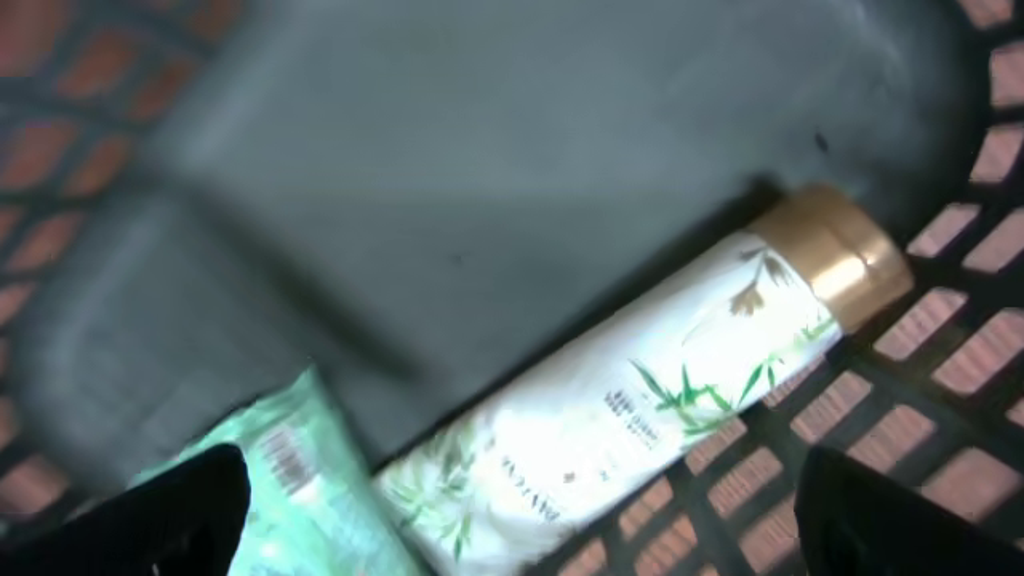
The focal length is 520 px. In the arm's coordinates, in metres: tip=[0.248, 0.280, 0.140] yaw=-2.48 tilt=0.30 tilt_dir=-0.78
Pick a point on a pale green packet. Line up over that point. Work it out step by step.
Pale green packet: at (274, 482)
Spot straight below the gripper: (523, 323)
Error right in the image ~ -0.098 m
Error up in the image ~ -0.063 m
Image right, in the arm's axes = (cos(yaw), sin(yaw)) = (cos(-2.48), sin(-2.48)) = (-0.789, -0.614)
Image up, in the arm's axes = (-sin(yaw), cos(yaw)) = (0.614, -0.789)
Move = error right * image right + error up * image up = -0.098 * (-0.789, -0.614) + (-0.063) * (0.614, -0.789) = (0.039, 0.110) m
New position = tip + move = (0.248, 0.280) + (0.039, 0.110) = (0.287, 0.390) m
Distance to move = sqrt(0.039**2 + 0.110**2) = 0.117 m
Lined up before the move (within 0.02 m)? 0.117 >= 0.02, so no
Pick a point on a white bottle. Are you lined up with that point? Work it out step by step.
White bottle: at (640, 402)
Spot straight below the gripper: (523, 323)
Error right in the image ~ 0.042 m
Error up in the image ~ -0.019 m
Image right, in the arm's axes = (cos(yaw), sin(yaw)) = (cos(-2.48), sin(-2.48)) = (-0.789, -0.614)
Image up, in the arm's axes = (-sin(yaw), cos(yaw)) = (0.614, -0.789)
Move = error right * image right + error up * image up = 0.042 * (-0.789, -0.614) + (-0.019) * (0.614, -0.789) = (-0.045, -0.011) m
New position = tip + move = (0.248, 0.280) + (-0.045, -0.011) = (0.203, 0.269) m
Distance to move = sqrt((-0.045)**2 + (-0.011)**2) = 0.046 m
Lined up (within 0.02 m)? 0.046 >= 0.02, so no
